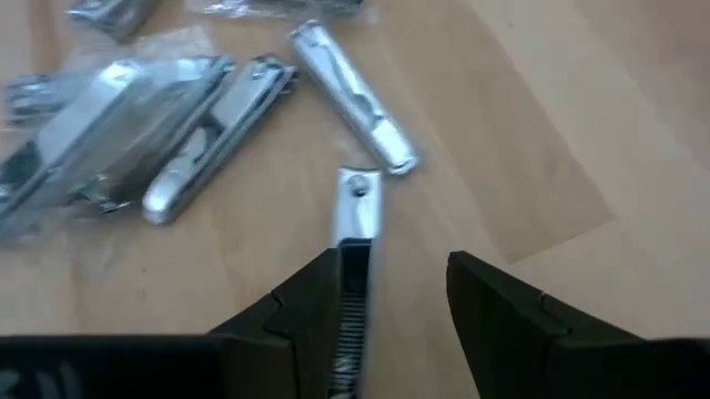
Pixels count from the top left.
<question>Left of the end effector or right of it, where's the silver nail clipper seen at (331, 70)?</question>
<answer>left</answer>
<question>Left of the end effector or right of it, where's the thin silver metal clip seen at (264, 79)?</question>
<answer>left</answer>
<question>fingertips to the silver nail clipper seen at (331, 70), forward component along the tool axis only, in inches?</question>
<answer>2.5in</answer>
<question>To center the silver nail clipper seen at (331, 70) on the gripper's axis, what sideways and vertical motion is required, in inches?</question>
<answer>left 0.8in / up 2.1in</answer>
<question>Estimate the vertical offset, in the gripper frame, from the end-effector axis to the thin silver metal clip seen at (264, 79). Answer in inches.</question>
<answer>up 2.0in</answer>
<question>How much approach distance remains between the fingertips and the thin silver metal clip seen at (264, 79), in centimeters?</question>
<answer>6.0cm</answer>
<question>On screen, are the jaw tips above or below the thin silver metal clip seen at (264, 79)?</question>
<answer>below</answer>
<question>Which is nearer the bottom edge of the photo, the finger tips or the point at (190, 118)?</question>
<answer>the finger tips</answer>
